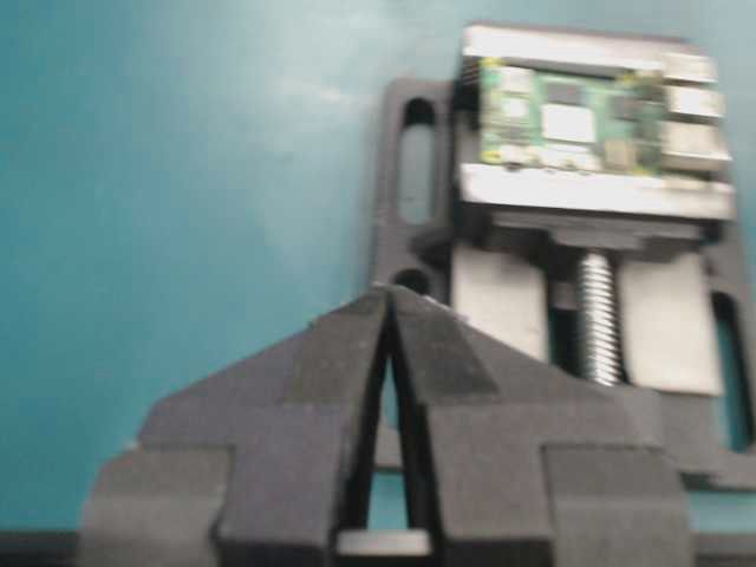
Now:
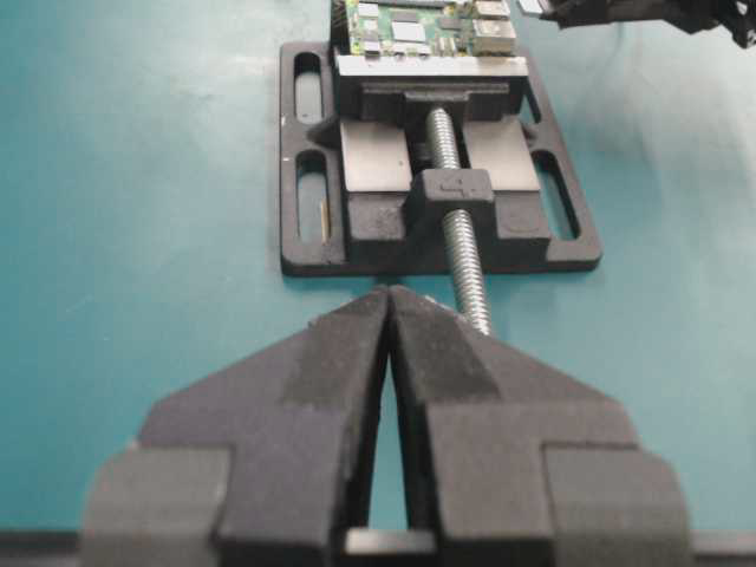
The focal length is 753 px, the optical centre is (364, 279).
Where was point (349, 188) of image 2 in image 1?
hidden
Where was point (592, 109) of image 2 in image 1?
out of view
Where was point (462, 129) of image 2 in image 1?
[621, 276]
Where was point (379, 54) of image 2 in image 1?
[522, 166]
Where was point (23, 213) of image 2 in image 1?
[42, 332]
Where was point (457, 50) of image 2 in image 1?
[631, 162]
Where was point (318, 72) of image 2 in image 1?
[433, 128]
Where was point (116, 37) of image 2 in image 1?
[179, 48]
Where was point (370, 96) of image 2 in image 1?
[501, 228]
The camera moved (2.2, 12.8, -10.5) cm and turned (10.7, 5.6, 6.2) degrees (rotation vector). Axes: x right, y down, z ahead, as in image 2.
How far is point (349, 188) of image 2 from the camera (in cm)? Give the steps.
In image 1: hidden, so can't triangulate
Depth by eye ~ 37.5 cm
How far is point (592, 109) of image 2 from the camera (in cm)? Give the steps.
In image 1: out of view, so can't triangulate
Depth by eye ~ 48.2 cm
